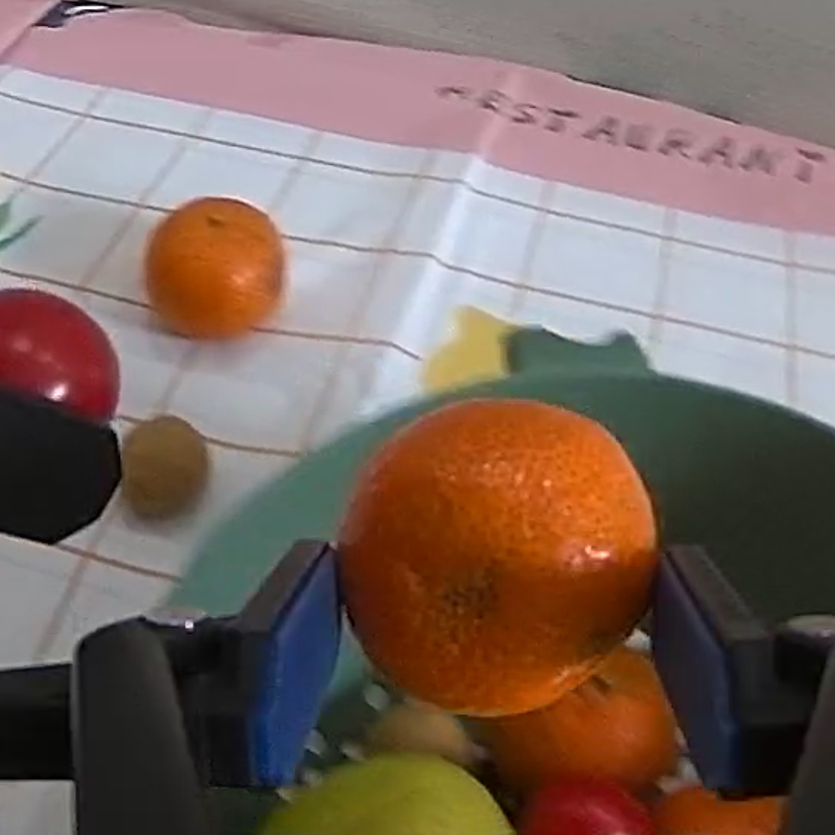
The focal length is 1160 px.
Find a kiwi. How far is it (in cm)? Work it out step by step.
Position in the image: (164, 465)
Edge pixels: (164, 522), (167, 416)
Span in pixels = √((167 - 164)² + (522 - 416)²) = 106 px
True span ≈ 3.0 cm
Distance = focal length × true span / span in pixels = 1160 × 3.0 / 106 = 32.8 cm
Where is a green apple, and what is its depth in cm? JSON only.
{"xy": [386, 812], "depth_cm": 21.0}
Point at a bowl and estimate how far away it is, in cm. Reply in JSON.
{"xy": [826, 476], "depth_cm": 25.6}
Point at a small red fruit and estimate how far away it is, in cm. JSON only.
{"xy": [587, 812], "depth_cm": 22.8}
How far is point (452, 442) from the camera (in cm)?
14.0
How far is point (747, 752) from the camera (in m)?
0.094
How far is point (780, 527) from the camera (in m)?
0.267
